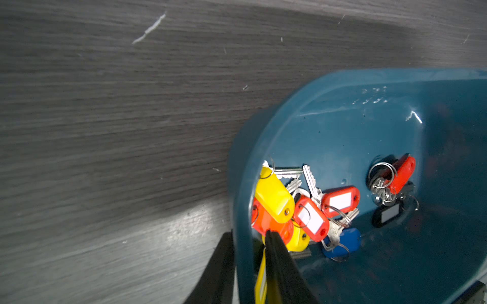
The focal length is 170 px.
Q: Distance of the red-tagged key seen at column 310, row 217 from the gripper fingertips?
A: 60 mm
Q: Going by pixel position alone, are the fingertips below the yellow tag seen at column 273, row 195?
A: Yes
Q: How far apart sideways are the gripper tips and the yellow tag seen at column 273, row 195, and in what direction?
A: 18 mm to the right
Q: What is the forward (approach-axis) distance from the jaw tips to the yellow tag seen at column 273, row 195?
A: 24 mm
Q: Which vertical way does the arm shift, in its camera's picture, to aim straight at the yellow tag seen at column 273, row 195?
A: Up
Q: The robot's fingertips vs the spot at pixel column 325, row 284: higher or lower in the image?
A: Higher
